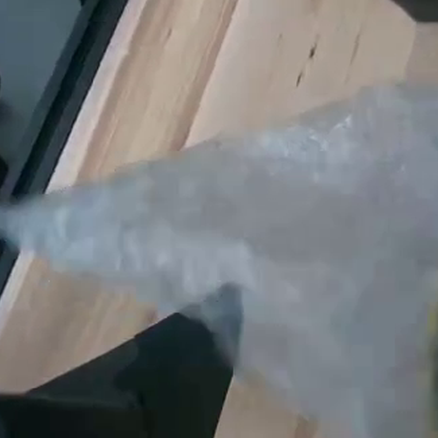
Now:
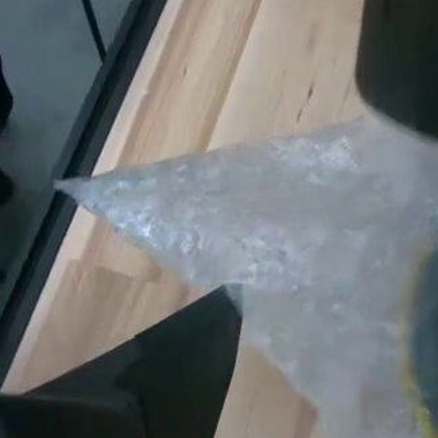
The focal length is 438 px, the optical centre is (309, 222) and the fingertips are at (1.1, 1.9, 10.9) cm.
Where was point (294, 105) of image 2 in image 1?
[293, 68]
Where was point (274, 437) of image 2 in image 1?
out of view
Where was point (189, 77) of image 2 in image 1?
[174, 40]
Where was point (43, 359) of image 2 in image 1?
[9, 355]
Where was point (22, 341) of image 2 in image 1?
out of view
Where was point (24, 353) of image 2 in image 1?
out of view
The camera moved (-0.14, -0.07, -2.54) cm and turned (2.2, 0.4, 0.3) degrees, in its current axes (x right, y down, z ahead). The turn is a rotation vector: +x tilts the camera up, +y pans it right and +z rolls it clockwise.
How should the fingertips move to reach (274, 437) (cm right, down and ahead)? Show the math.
Same point in image 1: out of view, so can't triangulate
Depth ≈ 19.0 cm
Right of the camera = (x − centre x) × depth ÷ focal length = (274 − 309) × 19.0 ÷ 438 = -1.5 cm
Down from the camera = (y − centre y) × depth ÷ focal length = (437 − 222) × 19.0 ÷ 438 = 9.3 cm
Offset = (right, down, depth) − fingertips = (-1.5, 9.3, 19.0) − (1.1, 1.9, 10.9) = (-2.6, 7.4, 8.1) cm
Between the fingers? no
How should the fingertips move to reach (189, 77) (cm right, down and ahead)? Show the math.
Same point in image 1: (174, 40)
Lens distortion: small
With the camera's turn undone = (174, 40) rotated by (-2.2, -0.4, -0.3) degrees = (172, 60)
Disparity in x = 172 − 189 = -17 px
Pixels from centre = 172 − 309 = -137 px
Depth = (focal length × move right − pixels from centre × move ahead) ÷ disparity = (438 × (-0.14) − (-137) × (-2.54)) ÷ (-17) = (-61.32 − 347.98) ÷ (-17) = -409.3 ÷ (-17) = 24.1 cm
Right of the camera = (x − centre x) × depth ÷ focal length = (189 − 309) × 24.1 ÷ 438 = -6.6 cm
Down from the camera = (y − centre y) × depth ÷ focal length = (77 − 222) × 24.1 ÷ 438 = -8.0 cm
Offset = (right, down, depth) − fingertips = (-6.6, -8.0, 24.1) − (1.1, 1.9, 10.9) = (-7.7, -9.9, 13.2) cm
Between the fingers? no
